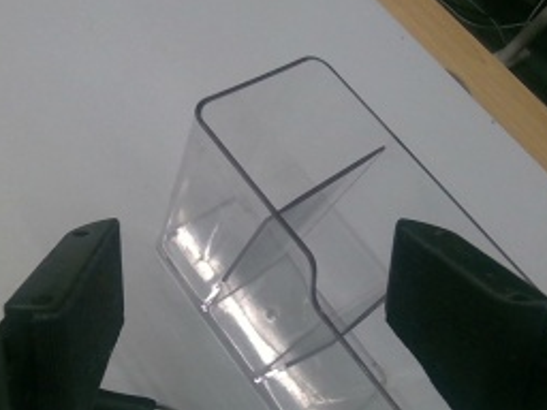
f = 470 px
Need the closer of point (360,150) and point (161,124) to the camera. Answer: I'd say point (360,150).
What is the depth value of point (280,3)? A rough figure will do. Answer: I'd estimate 353 millimeters.
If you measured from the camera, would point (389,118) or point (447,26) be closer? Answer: Point (389,118), it seems.
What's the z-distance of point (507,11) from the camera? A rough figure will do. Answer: It's roughly 1772 millimeters from the lens.
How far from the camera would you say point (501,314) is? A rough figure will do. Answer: 75 millimeters, roughly.
